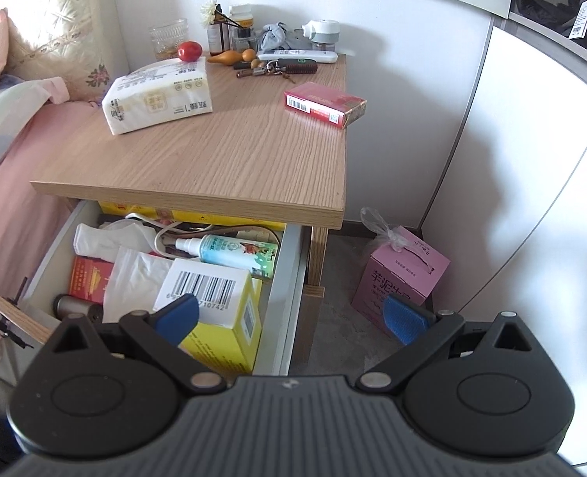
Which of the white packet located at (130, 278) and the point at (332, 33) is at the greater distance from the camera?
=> the point at (332, 33)
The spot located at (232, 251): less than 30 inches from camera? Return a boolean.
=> true
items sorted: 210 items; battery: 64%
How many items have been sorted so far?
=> 210 items
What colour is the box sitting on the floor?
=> Dusky pink
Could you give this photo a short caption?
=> Gripper facing a cluttered desk and open drawer
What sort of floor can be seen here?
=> A plain grey floor
